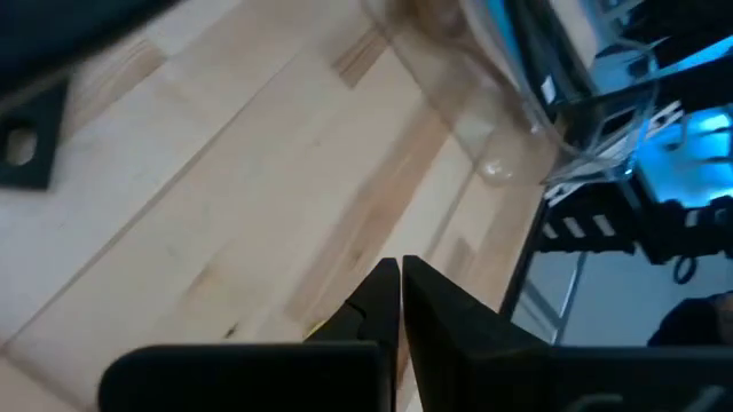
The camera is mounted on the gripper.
Along the camera's viewing axis, the spot at pixel (670, 118) is 38.1 cm out.
Checking the spot at pixel (313, 227) against the spot at pixel (411, 129), the one with less depth is the spot at pixel (313, 227).
Taking depth into account, the spot at pixel (29, 34) and the spot at pixel (313, 227) are 16.2 cm apart.
From the lens, the spot at pixel (164, 85) is about 20.0 cm away.
In this image, the depth of the spot at pixel (561, 28) is roughly 43.4 cm.
The spot at pixel (561, 28) and the spot at pixel (58, 278) are 51.7 cm apart.
The distance between the lens and the spot at pixel (58, 278) is 16.6 cm.
The distance between the lens and the spot at pixel (29, 34) is 15.4 cm.
